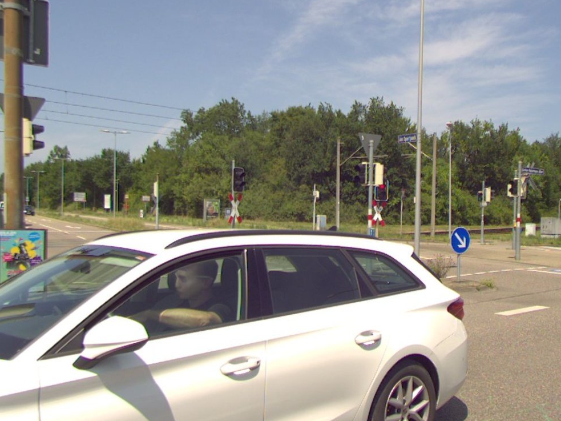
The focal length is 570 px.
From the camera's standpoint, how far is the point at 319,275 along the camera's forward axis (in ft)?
13.8

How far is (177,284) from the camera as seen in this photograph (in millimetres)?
3956

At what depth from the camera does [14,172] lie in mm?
8238

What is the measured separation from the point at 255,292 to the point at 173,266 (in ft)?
6.46

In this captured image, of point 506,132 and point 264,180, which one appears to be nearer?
point 264,180

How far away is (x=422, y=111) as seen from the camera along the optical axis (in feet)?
45.5

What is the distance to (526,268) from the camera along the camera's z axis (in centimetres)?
1663

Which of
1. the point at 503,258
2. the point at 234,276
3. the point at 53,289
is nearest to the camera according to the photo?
the point at 234,276

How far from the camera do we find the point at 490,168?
72.7 meters

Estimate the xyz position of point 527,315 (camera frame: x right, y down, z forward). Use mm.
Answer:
(3917, 1601, 8819)

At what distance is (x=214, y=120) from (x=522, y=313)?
7398 cm

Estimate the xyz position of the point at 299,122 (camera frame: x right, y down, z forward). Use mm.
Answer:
(2284, -9689, 65237)

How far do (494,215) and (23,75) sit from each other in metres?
63.5

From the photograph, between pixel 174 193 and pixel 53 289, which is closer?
pixel 53 289

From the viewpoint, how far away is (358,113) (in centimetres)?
6343

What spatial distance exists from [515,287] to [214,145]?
65952mm

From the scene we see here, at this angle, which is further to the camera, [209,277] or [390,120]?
[390,120]

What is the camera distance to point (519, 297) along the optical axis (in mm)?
10780

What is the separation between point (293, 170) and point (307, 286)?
57.1 m

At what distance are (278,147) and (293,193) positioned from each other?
41.4 feet

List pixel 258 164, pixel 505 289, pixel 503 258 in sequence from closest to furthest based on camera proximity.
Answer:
1. pixel 505 289
2. pixel 503 258
3. pixel 258 164

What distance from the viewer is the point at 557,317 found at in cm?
867

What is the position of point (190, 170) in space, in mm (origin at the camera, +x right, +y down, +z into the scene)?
(-11592, -4968, 73581)
